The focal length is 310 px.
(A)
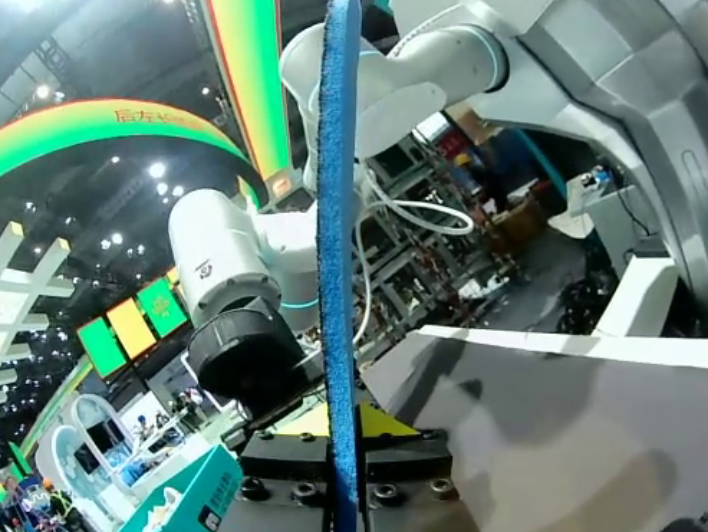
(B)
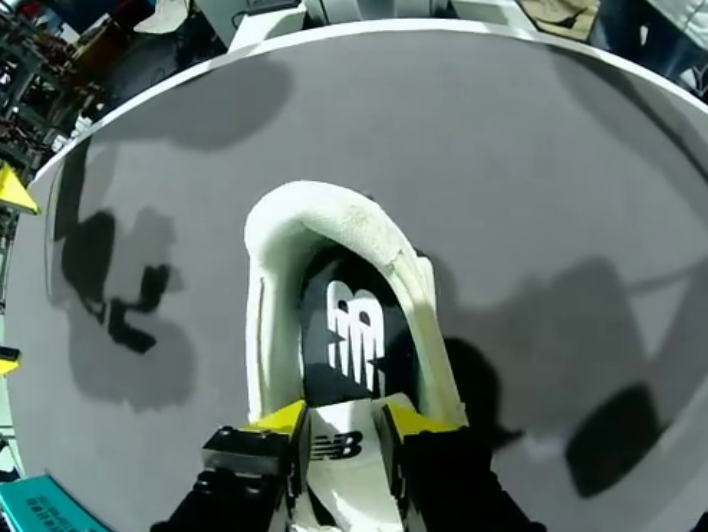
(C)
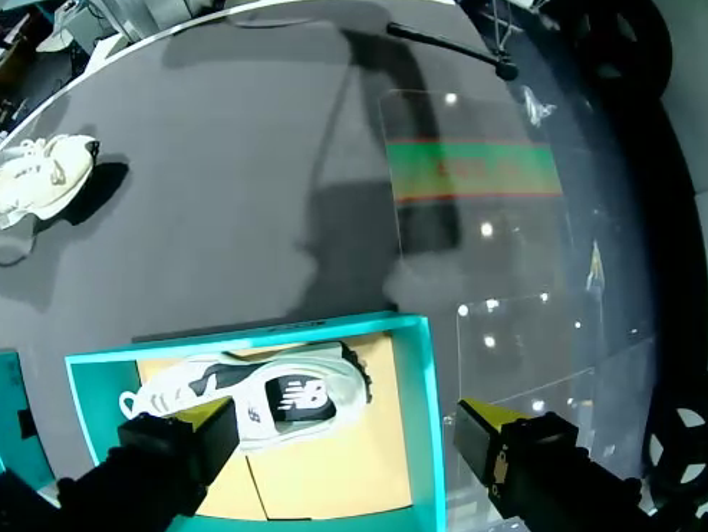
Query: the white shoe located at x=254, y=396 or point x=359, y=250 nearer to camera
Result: the white shoe located at x=254, y=396
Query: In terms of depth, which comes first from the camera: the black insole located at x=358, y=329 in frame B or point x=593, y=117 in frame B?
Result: the black insole located at x=358, y=329 in frame B
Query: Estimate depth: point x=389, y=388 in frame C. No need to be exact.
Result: 0.4 meters
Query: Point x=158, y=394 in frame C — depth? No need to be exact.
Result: 0.3 meters
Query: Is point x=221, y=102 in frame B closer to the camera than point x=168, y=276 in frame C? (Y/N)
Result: Y
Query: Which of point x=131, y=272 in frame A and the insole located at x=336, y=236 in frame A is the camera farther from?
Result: point x=131, y=272 in frame A
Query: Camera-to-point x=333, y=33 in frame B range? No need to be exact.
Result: 0.3 meters
